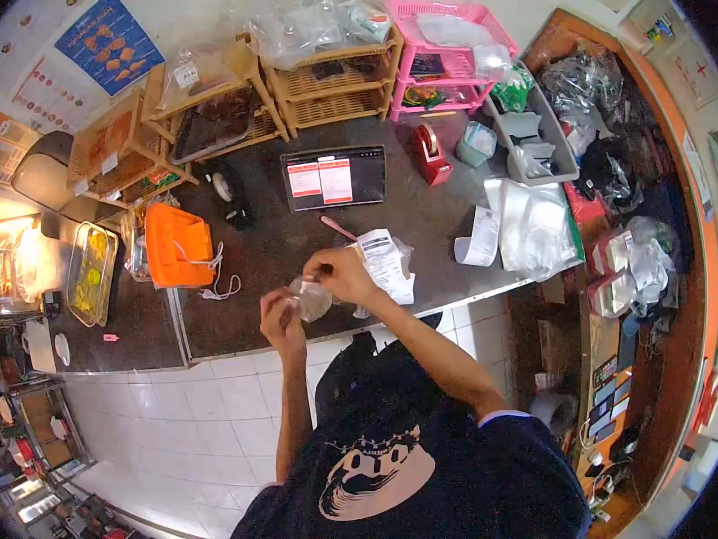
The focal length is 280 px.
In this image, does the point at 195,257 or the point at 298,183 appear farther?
the point at 298,183

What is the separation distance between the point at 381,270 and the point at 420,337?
0.208 m

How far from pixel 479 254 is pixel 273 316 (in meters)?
0.521

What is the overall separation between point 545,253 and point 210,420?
2.044 metres

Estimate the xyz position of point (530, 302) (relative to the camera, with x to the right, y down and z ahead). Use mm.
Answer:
(981, 191, 1344)

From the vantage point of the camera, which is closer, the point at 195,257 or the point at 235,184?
the point at 195,257

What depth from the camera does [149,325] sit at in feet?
2.221

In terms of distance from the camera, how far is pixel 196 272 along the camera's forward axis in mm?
604

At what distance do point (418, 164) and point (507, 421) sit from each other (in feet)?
2.160

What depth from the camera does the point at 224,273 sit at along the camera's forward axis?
0.710m

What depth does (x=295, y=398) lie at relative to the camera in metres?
0.438

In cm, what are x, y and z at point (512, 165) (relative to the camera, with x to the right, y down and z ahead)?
(46.4, -30.7, 69.2)

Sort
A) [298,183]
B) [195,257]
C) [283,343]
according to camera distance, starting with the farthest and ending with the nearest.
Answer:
[298,183] > [195,257] > [283,343]

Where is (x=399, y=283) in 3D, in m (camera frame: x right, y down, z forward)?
(0.089, 0.030, 0.605)

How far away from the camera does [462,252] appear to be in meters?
0.690

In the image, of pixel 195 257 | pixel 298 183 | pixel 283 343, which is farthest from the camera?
pixel 298 183

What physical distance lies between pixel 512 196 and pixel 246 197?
78.7 cm

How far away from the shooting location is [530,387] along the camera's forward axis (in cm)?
135.3

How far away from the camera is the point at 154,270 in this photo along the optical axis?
0.484m

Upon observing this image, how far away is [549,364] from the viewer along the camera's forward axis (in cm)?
130.2

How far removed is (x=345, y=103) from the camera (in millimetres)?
727

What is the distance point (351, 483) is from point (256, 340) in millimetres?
556

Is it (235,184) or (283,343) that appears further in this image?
(235,184)
